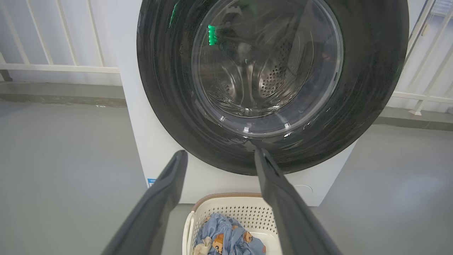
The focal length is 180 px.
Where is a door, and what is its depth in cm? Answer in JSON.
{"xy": [371, 89], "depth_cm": 30.4}
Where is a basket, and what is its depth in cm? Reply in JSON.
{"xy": [226, 202], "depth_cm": 48.3}
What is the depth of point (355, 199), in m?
0.65
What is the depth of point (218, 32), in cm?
33.0
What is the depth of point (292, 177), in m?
0.51
